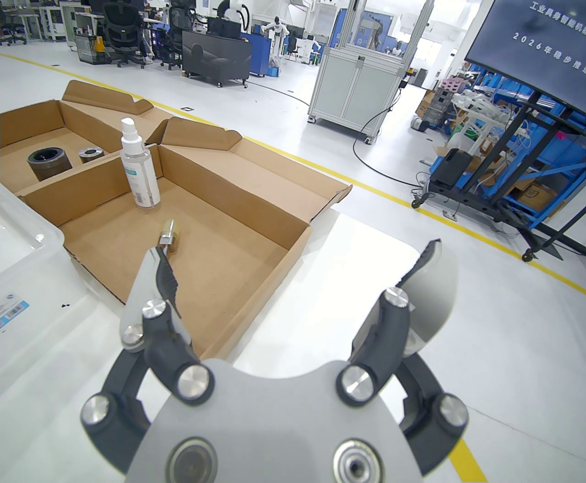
Could you tell me whether the spray bottle at <139, 170> would fit into a gap 3 inches wide? (Y/N)
Y

What's the overall length of the spray bottle at <139, 170>?
~5.6 inches

Range to the little brass fitting at <168, 233>?
~12.8 inches

